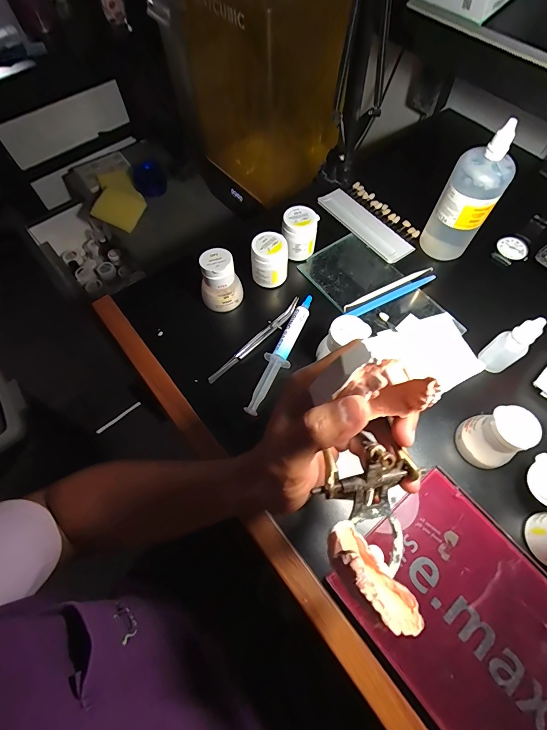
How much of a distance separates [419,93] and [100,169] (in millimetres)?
721

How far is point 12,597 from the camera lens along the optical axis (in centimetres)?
25.1

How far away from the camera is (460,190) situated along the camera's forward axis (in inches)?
14.82

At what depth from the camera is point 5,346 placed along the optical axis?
152.4 cm

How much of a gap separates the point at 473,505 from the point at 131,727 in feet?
1.026

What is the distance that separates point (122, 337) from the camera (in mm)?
403

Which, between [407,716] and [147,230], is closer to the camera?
[407,716]

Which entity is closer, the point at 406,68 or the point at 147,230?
the point at 406,68

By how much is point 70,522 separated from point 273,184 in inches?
28.13

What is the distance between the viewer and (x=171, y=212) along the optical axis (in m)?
0.807

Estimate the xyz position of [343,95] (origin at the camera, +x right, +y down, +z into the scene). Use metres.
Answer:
(0.083, -0.318, 0.403)

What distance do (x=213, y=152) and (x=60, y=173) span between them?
15.33 inches

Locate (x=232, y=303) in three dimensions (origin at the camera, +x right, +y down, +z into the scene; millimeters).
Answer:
(-50, -74, 412)

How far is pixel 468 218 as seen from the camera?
1.294ft

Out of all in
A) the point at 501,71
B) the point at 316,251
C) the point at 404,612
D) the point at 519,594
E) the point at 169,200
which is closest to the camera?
the point at 404,612

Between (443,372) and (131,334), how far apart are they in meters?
0.361

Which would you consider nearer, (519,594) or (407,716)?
(407,716)

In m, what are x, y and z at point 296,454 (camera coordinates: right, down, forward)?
(0.012, 0.047, 0.178)

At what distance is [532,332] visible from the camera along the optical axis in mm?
332

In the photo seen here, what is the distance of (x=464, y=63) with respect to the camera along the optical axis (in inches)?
21.53

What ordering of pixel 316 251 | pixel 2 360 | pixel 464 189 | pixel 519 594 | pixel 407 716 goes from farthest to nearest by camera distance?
pixel 2 360
pixel 316 251
pixel 464 189
pixel 519 594
pixel 407 716

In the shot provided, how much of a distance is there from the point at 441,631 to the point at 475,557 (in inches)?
2.61

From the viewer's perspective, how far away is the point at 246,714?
1.281 ft
